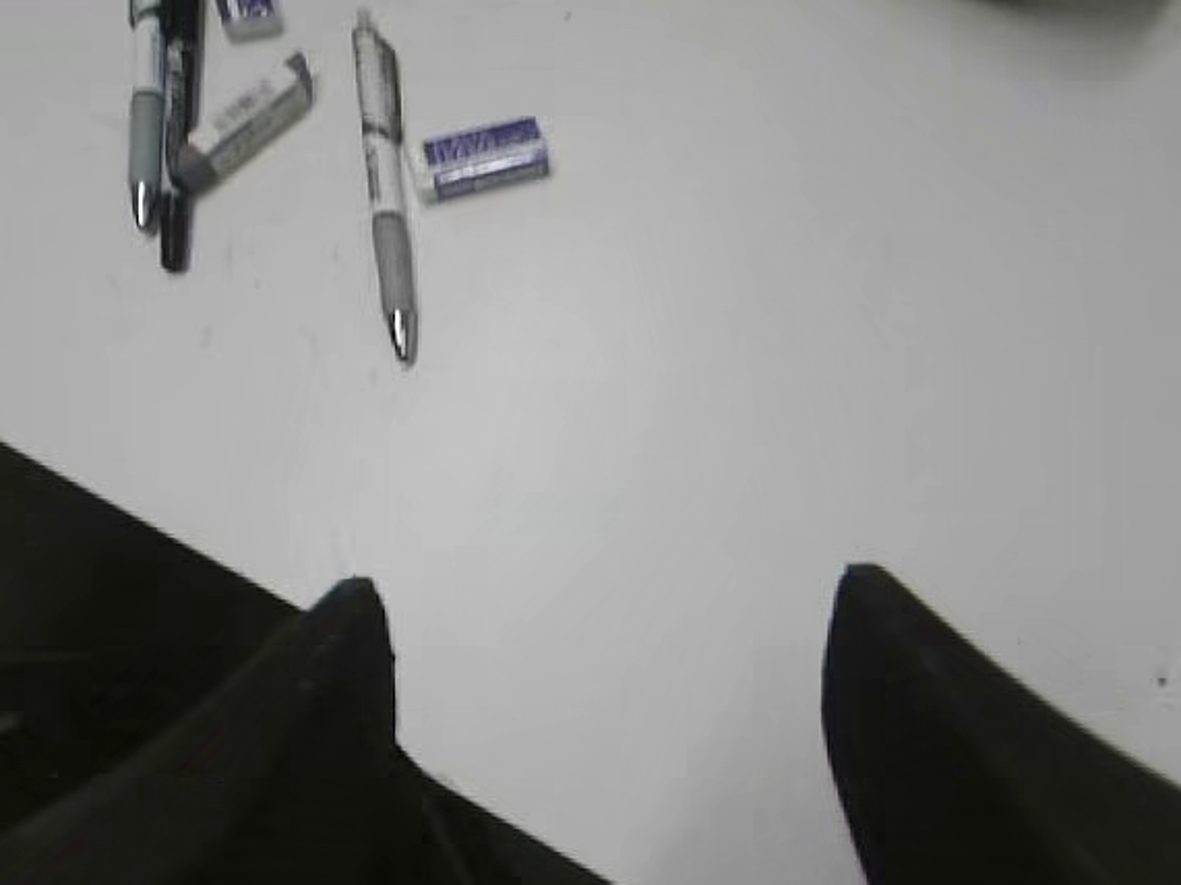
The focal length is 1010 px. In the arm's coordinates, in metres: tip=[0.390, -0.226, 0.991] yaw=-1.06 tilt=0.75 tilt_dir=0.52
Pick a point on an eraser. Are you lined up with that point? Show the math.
Eraser: pixel (462, 164)
Spot straight below the gripper: (611, 731)
Offset right in the picture ≈ -0.050 m
Offset up in the picture ≈ 0.192 m
Picture right, in the arm's axes = (cos(yaw), sin(yaw)) = (cos(-1.06), sin(-1.06)) = (0.489, -0.872)
Picture up, in the arm's axes = (-sin(yaw), cos(yaw)) = (0.872, 0.489)
Move = offset right × picture right + offset up × picture up = -0.050 × (0.489, -0.872) + 0.192 × (0.872, 0.489) = (0.143, 0.137) m
Goal = tip + move = (0.390, -0.226) + (0.143, 0.137) = (0.533, -0.089) m
Length of the move = √(0.143² + 0.137²) = 0.198 m
Lined up (within 0.02 m)? 0.198 ≥ 0.02, so no
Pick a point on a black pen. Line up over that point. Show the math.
Black pen: pixel (187, 19)
Spot straight below the gripper: (611, 731)
Offset right in the picture ≈ -0.153 m
Offset up in the picture ≈ 0.255 m
Picture right, in the arm's axes = (cos(yaw), sin(yaw)) = (cos(-1.06), sin(-1.06)) = (0.489, -0.872)
Picture up, in the arm's axes = (-sin(yaw), cos(yaw)) = (0.872, 0.489)
Move = offset right × picture right + offset up × picture up = -0.153 × (0.489, -0.872) + 0.255 × (0.872, 0.489) = (0.148, 0.258) m
Goal = tip + move = (0.390, -0.226) + (0.148, 0.258) = (0.538, 0.032) m
Length of the move = √(0.148² + 0.258²) = 0.297 m
Already lined up (within 0.02 m)? 0.297 ≥ 0.02, so no
